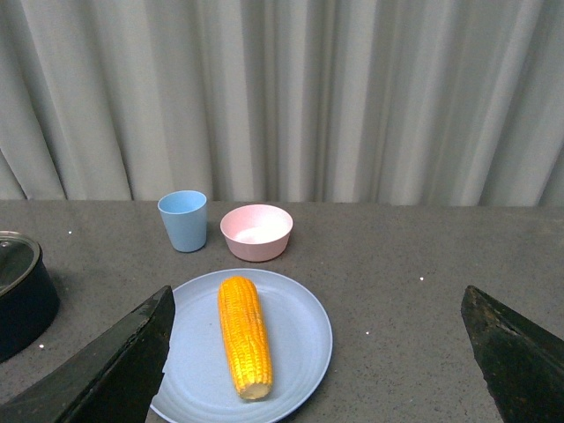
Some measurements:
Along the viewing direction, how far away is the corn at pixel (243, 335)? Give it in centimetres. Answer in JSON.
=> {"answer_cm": 37.7}
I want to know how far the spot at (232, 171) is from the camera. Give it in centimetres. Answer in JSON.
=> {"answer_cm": 71.7}
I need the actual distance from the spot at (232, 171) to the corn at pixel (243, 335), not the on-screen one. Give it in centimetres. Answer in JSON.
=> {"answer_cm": 40.8}
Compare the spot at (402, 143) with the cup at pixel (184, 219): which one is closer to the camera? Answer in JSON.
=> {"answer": "cup at pixel (184, 219)"}
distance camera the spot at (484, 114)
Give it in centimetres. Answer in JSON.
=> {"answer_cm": 63.5}
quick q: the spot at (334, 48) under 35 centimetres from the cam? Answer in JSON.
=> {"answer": false}
